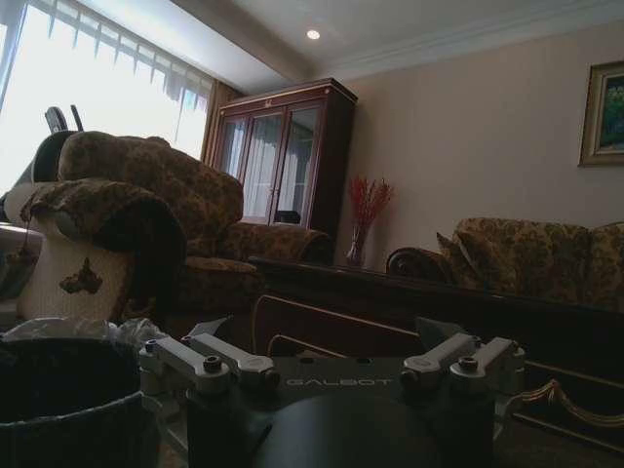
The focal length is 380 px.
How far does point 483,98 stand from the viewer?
284.1cm

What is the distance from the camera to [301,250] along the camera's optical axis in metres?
1.817

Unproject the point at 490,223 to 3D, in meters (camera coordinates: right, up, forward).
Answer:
(1.171, 0.084, 2.417)

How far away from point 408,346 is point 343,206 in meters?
2.808

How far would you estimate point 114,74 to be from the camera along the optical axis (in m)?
3.445

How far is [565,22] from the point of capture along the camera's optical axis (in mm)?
2555

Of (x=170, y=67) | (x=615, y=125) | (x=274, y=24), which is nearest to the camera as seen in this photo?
(x=615, y=125)

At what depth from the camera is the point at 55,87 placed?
3116 mm

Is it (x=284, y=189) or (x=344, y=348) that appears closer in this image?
(x=344, y=348)

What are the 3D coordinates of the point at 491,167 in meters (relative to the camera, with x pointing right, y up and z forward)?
(1.335, 0.505, 2.740)

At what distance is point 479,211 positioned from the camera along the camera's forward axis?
2754 millimetres

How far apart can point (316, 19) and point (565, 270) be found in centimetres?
269.2

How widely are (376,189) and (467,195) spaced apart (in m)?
0.744

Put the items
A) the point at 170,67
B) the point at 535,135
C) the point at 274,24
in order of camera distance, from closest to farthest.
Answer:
1. the point at 535,135
2. the point at 274,24
3. the point at 170,67

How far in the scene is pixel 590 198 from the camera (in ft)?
7.680

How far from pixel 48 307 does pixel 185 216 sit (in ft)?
2.220

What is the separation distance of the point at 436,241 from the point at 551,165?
0.900 m

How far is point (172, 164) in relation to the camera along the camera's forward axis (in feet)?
6.449

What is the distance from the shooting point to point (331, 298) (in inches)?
36.06

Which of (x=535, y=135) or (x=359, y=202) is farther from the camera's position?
(x=359, y=202)

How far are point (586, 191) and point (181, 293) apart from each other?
2463 millimetres

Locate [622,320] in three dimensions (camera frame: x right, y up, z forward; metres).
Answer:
(0.459, -0.121, 0.549)

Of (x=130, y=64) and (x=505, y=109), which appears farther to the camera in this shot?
(x=130, y=64)
